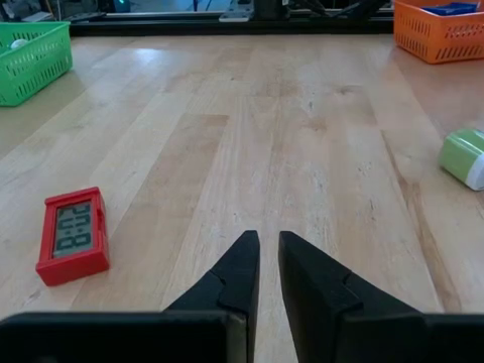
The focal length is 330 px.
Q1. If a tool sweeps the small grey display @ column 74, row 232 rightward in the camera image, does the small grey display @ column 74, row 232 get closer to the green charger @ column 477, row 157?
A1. yes

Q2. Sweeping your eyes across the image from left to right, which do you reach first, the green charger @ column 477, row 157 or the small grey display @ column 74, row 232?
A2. the small grey display

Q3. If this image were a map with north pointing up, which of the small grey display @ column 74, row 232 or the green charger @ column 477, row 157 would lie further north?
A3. the green charger

